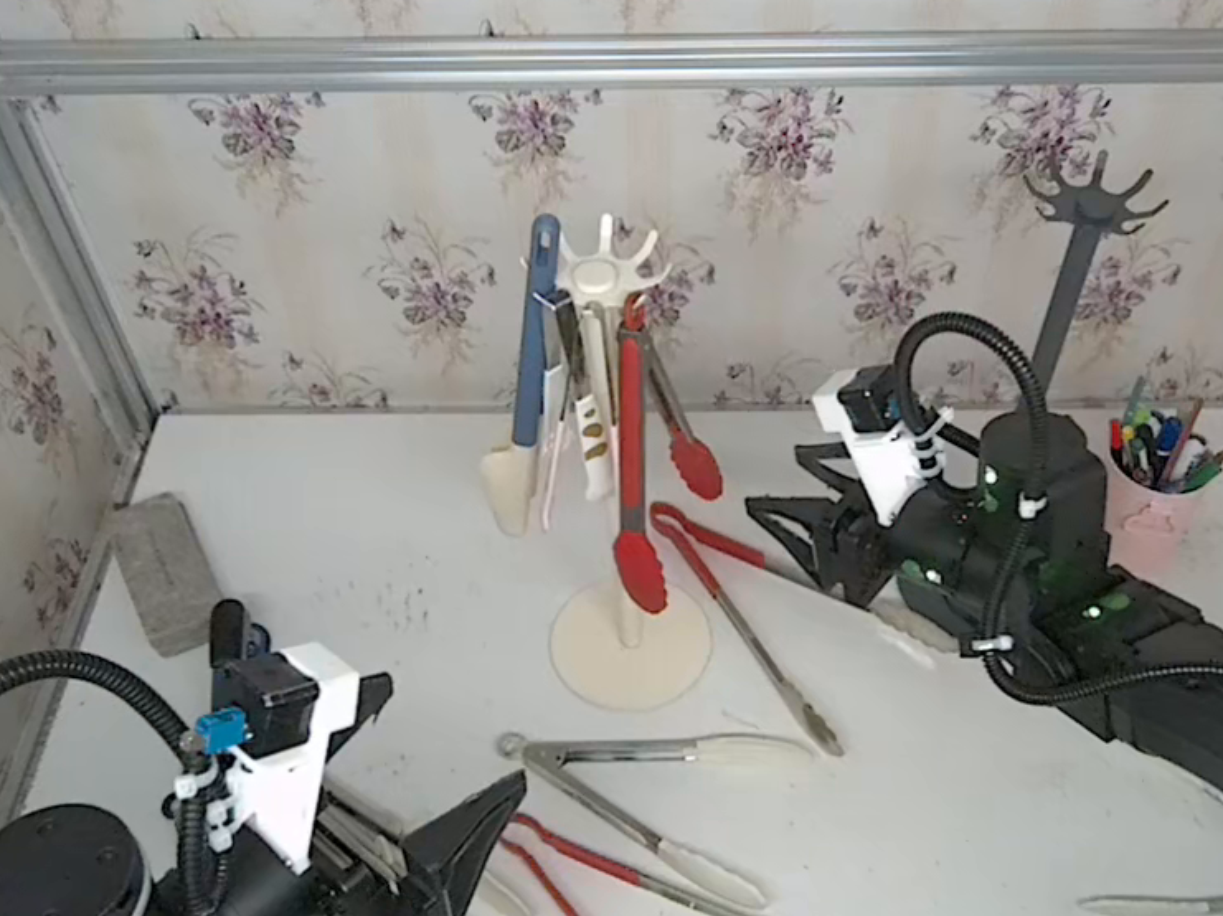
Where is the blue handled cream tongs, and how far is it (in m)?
(507, 474), 0.867 m
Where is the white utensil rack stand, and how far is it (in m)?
(654, 659), 1.043 m
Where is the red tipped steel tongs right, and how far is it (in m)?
(641, 372), 0.764 m
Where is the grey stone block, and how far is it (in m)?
(174, 588), 1.051 m
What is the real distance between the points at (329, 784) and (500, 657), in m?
0.175
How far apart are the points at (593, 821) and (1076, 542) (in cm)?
46.0
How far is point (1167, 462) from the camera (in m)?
1.061
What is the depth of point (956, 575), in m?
0.722
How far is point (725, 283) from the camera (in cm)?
116.2
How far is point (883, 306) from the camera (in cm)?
119.6
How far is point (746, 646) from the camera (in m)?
1.040
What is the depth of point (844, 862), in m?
0.922
